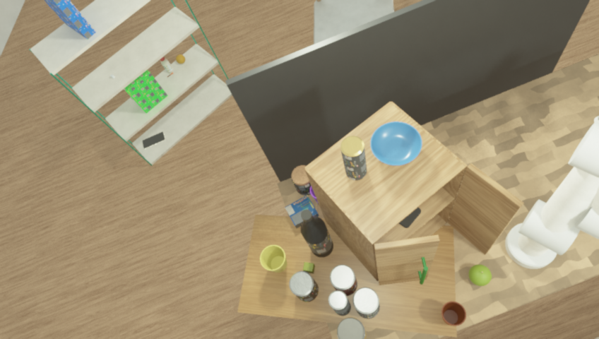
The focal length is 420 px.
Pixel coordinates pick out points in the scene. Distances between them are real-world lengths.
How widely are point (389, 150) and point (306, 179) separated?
1.380 ft

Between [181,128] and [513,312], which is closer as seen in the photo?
[513,312]

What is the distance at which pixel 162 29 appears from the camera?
2.330 m

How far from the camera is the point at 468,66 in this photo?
1614 mm

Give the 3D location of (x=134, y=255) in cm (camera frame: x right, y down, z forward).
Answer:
(-95.3, 49.6, 243.0)

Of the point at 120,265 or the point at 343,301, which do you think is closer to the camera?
the point at 343,301

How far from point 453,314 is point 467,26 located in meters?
0.930

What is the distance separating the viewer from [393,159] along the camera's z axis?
104.2 centimetres

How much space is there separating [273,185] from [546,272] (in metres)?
1.520

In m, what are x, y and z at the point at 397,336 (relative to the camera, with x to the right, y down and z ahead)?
(0.287, 0.490, 1.235)

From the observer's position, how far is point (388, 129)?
1.065m

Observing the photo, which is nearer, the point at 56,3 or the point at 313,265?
the point at 313,265

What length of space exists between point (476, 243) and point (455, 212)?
0.425ft

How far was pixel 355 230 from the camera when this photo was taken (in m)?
1.034

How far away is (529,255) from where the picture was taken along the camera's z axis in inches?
48.45

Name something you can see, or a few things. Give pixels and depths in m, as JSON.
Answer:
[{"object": "can", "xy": [304, 286], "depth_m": 1.242}, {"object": "cup", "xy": [273, 258], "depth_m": 1.409}]

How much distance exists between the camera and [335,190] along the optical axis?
1039mm

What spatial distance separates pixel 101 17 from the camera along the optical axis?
2.002 meters
